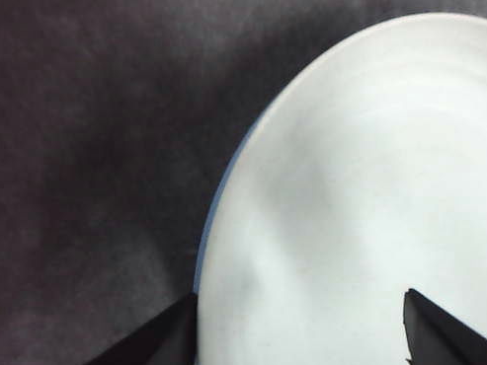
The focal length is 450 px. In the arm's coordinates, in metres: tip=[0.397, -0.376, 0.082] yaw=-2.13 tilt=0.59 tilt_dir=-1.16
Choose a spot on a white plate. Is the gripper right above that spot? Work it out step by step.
White plate: at (433, 159)
Spot straight below the gripper: (279, 295)
Offset right in the image: about 0.065 m
Offset up in the image: about 0.051 m
Image right, in the arm's axes = (cos(yaw), sin(yaw)) = (cos(-2.13), sin(-2.13)) = (-0.531, -0.848)
Image up, in the arm's axes = (-sin(yaw), cos(yaw)) = (0.848, -0.531)
Move = offset right * image right + offset up * image up = 0.065 * (-0.531, -0.848) + 0.051 * (0.848, -0.531) = (0.009, -0.082) m
Target = tip + move = (0.397, -0.376) + (0.009, -0.082) = (0.406, -0.458) m
Length of the move = sqrt(0.009^2 + (-0.082)^2) = 0.082 m
Lined up (within 0.02 m)? 0.082 >= 0.02, so no
